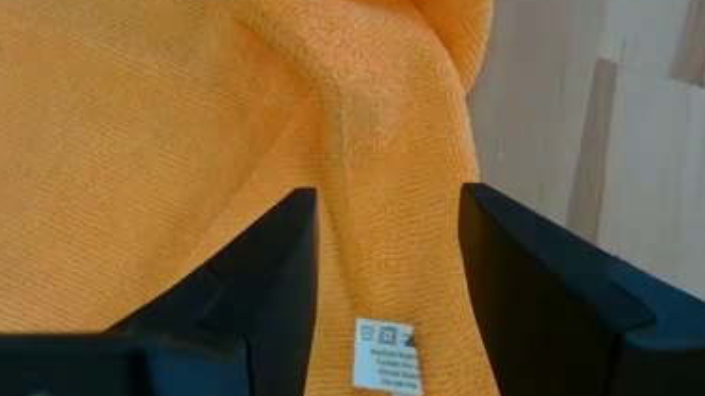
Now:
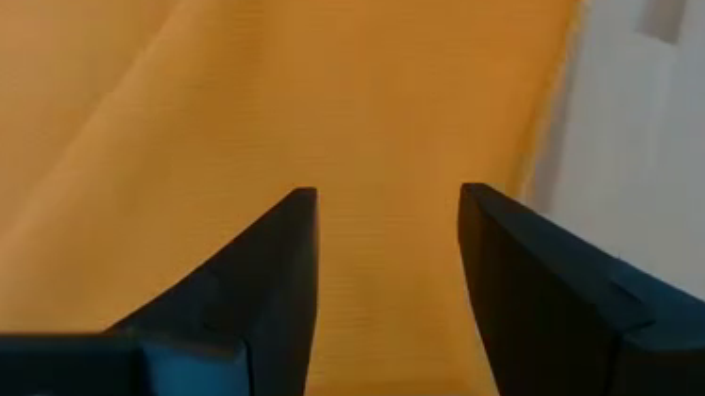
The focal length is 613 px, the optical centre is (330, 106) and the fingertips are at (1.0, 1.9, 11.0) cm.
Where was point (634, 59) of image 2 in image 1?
[667, 102]
